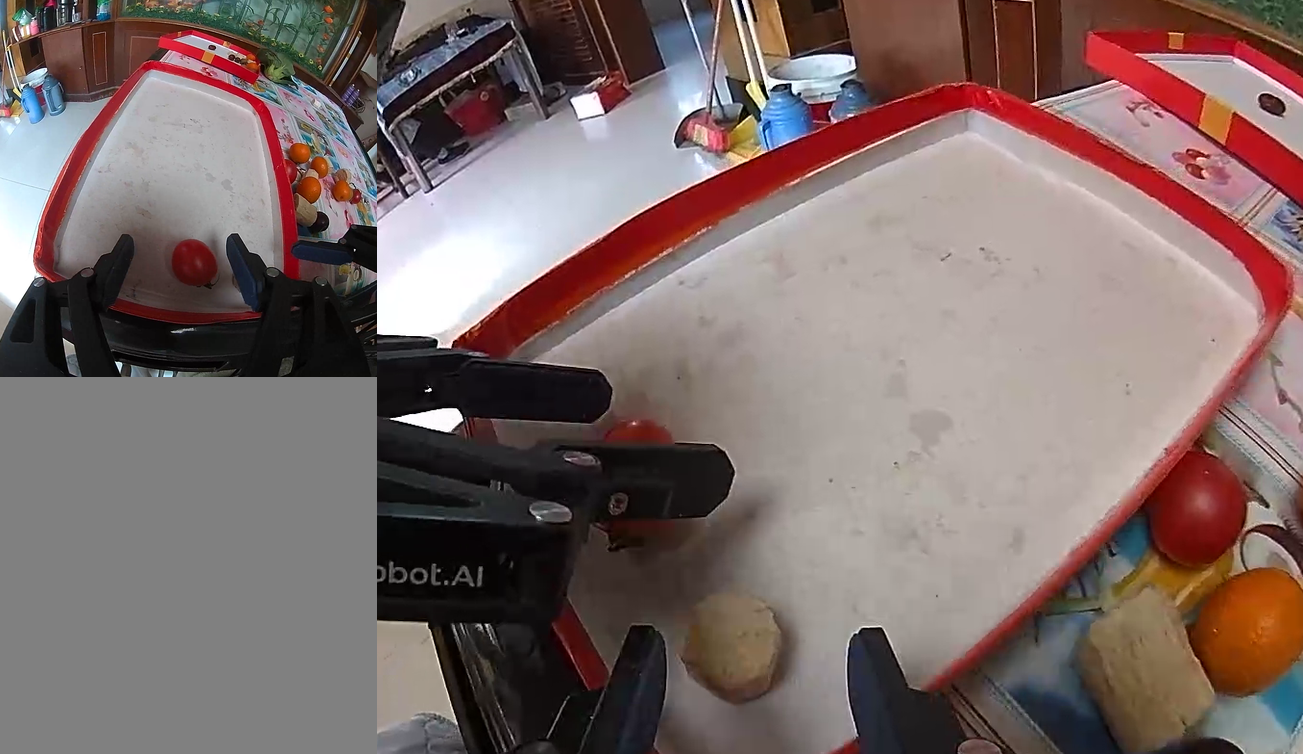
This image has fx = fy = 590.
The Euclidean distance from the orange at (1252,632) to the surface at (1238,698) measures 3.3 cm.
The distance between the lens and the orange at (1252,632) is 10.9 cm.
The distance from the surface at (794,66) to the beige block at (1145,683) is 204.0 cm.
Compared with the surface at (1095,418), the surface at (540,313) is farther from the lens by 3.2 cm.
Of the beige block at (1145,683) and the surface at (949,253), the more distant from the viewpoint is the surface at (949,253).
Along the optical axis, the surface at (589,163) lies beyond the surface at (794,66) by 54.3 cm.
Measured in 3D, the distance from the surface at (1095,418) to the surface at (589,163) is 264.0 cm.
